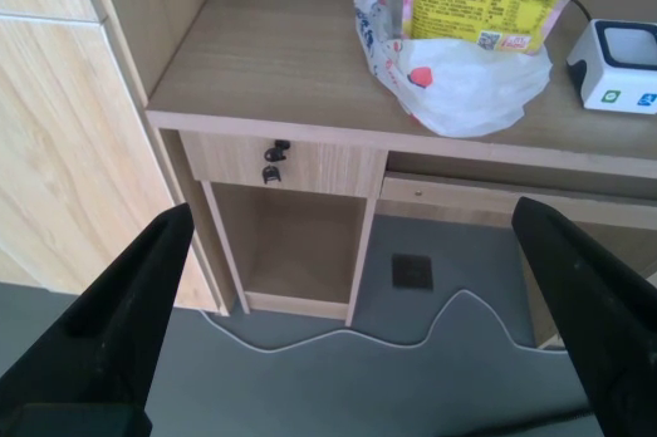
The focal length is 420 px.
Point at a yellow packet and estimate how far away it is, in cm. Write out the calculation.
Location: (506, 24)
Edge pixels: (402, 26), (552, 26)
Size in the image = 552 - 402 = 150 px
Real size ≈ 16.0 cm
Depth = focal length * real size / size in the image = 420 * 16.0 / 150 = 44.8 cm
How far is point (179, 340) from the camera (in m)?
1.055
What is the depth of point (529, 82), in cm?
48.3
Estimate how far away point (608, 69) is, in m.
0.501
